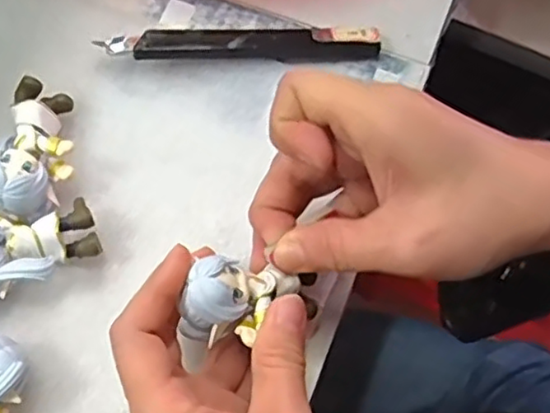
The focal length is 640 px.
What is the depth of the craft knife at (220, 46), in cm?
31.8
